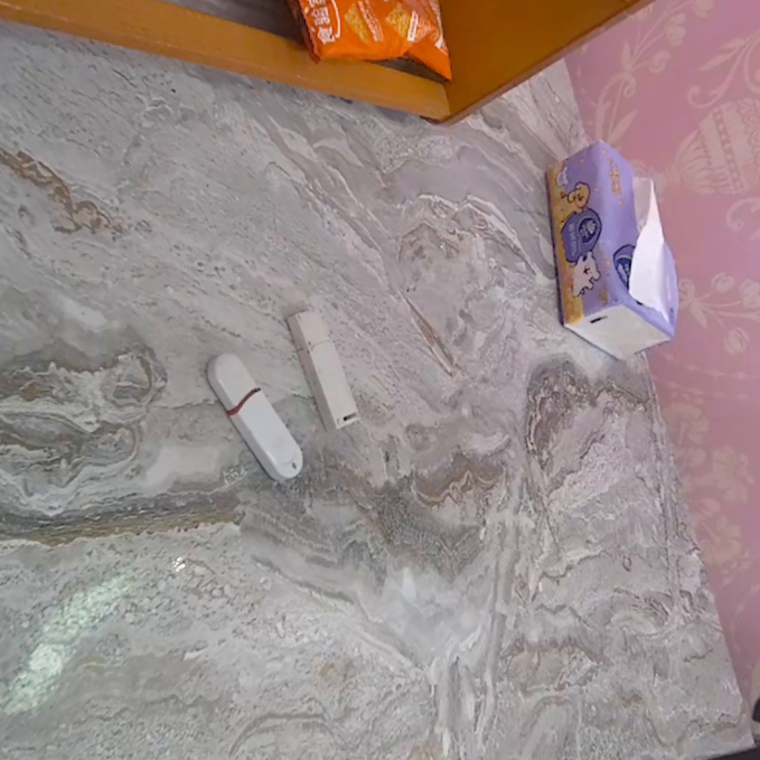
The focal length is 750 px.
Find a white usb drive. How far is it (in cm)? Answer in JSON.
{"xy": [233, 383], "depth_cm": 32.0}
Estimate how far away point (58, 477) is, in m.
0.262
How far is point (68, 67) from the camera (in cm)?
30.3
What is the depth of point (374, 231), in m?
0.433
